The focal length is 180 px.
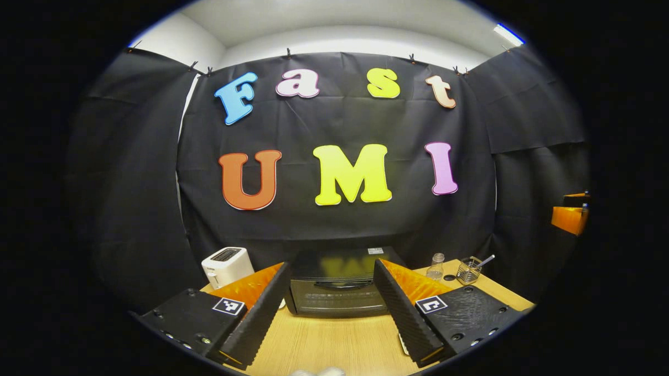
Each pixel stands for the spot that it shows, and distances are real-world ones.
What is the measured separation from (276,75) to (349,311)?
116.4cm

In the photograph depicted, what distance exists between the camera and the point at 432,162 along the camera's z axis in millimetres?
746

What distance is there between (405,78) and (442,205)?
0.821 metres

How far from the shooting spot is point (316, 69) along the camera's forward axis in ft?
2.453

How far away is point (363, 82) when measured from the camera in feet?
2.491

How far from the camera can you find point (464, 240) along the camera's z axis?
0.700m

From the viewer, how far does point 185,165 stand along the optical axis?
0.644 m

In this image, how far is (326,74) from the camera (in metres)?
0.748

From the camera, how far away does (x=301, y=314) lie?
0.358 metres

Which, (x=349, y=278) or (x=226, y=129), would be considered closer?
(x=349, y=278)

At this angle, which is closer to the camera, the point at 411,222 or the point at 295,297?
the point at 295,297

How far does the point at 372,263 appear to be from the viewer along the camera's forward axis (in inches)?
15.91

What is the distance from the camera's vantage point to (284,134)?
2.374 feet

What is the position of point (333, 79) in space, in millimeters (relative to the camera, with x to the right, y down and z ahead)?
(-2, -629, 750)

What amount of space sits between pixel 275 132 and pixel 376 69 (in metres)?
0.691

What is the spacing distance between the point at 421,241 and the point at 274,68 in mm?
1272

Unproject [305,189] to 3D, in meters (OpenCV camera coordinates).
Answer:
(-0.117, 0.009, 0.713)

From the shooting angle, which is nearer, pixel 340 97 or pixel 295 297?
pixel 295 297

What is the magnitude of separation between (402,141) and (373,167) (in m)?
0.214

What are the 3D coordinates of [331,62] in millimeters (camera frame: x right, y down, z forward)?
(-17, -799, 753)

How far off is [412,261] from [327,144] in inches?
28.37
